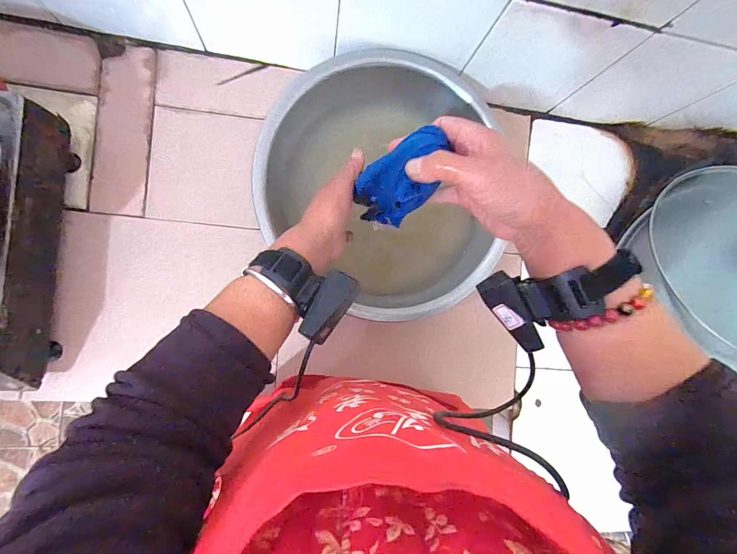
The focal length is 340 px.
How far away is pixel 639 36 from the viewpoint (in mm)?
438

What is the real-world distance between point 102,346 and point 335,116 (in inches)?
19.36

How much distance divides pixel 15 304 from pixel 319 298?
383 millimetres

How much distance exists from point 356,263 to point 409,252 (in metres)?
0.090

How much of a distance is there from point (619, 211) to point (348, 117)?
546 millimetres

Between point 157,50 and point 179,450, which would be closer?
point 179,450

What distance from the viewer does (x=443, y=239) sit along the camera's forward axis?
1.794 feet

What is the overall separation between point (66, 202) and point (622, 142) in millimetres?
922

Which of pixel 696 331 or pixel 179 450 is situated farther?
pixel 696 331

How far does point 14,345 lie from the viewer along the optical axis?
41.2cm

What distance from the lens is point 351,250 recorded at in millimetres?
542

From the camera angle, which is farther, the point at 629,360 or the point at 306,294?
the point at 306,294

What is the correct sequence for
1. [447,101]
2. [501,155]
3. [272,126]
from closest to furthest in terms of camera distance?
[501,155] < [272,126] < [447,101]

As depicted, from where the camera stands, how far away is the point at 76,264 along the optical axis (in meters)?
0.457

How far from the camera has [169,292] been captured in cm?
52.9

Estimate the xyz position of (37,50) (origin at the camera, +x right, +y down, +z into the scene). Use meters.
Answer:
(-0.470, -0.321, 0.479)

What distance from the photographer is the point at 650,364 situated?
0.230 meters

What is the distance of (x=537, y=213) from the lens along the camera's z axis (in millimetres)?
248

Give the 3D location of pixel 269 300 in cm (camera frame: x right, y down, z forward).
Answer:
(-8.7, 2.1, 29.7)

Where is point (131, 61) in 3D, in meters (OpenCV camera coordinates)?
(-0.357, -0.325, 0.509)

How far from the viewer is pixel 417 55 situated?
18.99 inches

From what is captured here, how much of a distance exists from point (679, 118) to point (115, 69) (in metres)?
0.940

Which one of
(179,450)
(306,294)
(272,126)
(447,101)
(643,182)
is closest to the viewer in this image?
(179,450)
